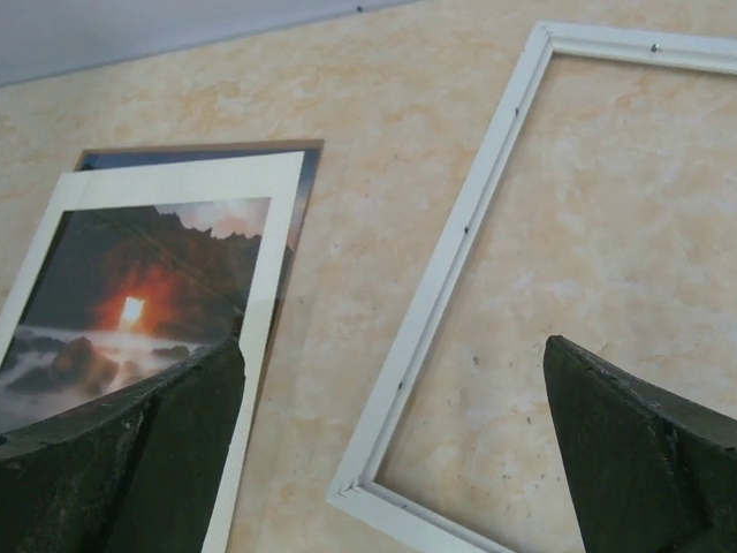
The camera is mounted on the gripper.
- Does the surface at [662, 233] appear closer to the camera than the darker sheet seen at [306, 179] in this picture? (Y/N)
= Y
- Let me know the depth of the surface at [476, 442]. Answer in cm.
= 34.0
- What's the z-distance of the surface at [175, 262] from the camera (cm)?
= 48.6
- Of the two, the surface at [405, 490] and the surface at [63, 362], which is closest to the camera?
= surface at [405, 490]
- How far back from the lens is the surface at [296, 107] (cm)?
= 52.6
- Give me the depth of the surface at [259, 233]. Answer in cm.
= 47.0
